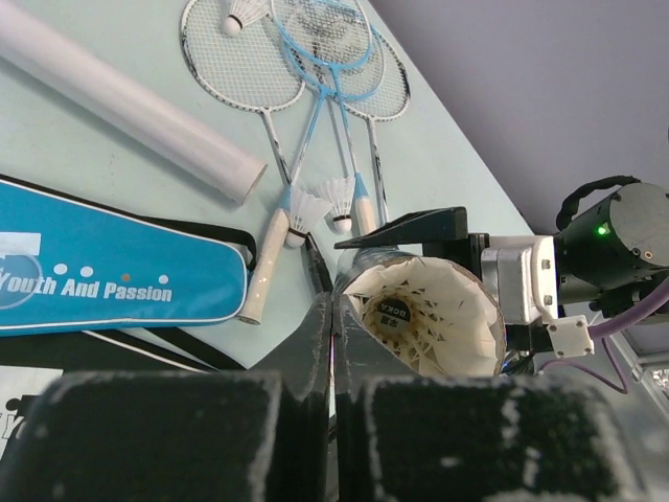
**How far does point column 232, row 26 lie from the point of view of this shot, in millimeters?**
Depth: 647 mm.

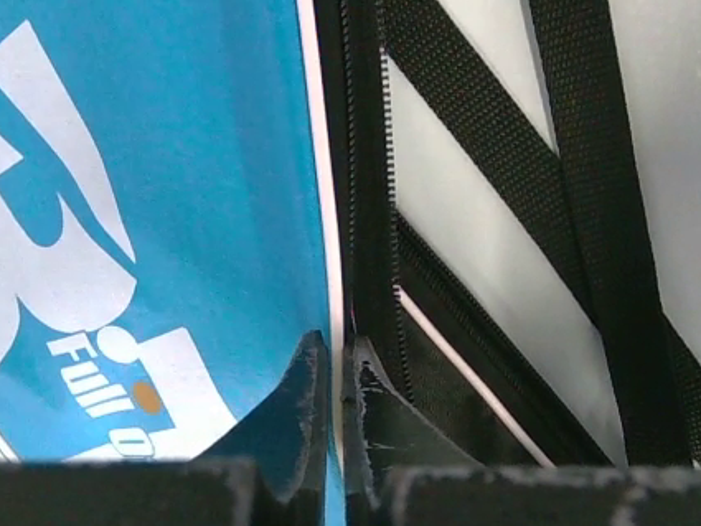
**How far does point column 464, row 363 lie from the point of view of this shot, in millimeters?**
Depth: 196 mm.

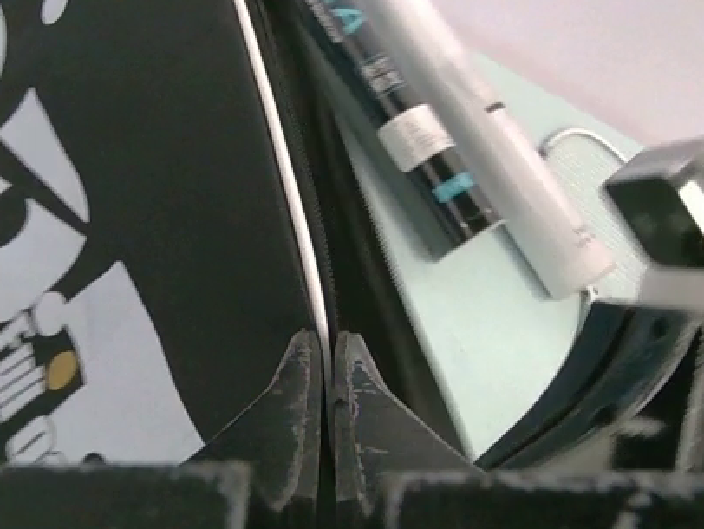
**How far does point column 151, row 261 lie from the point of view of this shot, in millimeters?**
Depth: 203 mm.

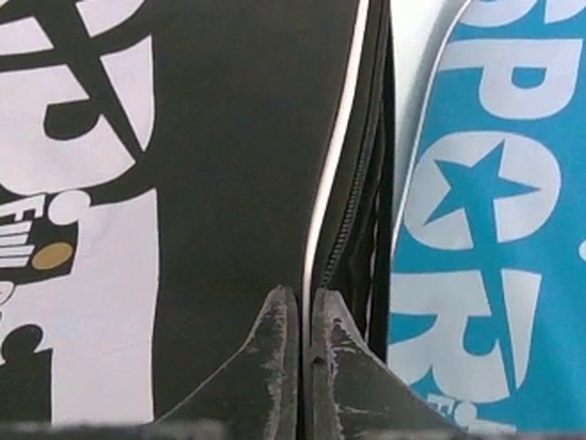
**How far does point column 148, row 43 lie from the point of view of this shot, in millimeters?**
Depth: 277 mm.

